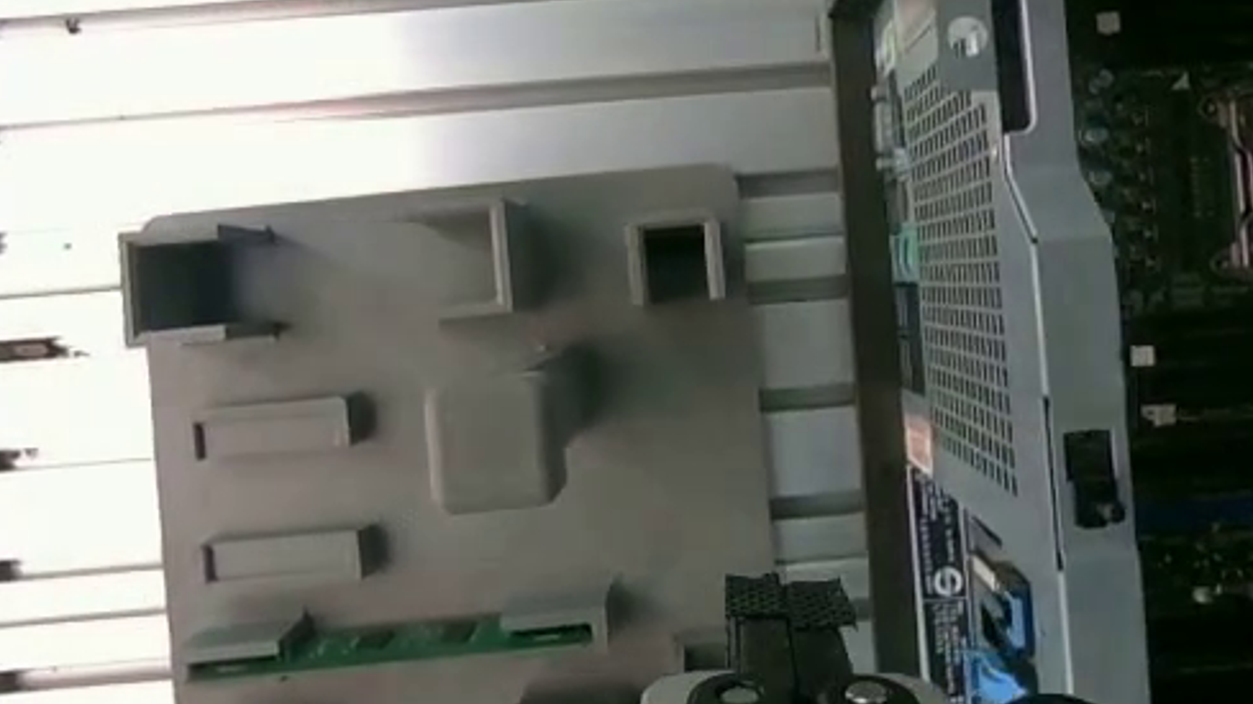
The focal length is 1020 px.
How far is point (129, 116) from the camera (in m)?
0.37
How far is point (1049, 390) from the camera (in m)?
0.21
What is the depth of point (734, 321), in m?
0.37
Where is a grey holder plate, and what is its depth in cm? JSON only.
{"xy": [652, 454], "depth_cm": 36.5}
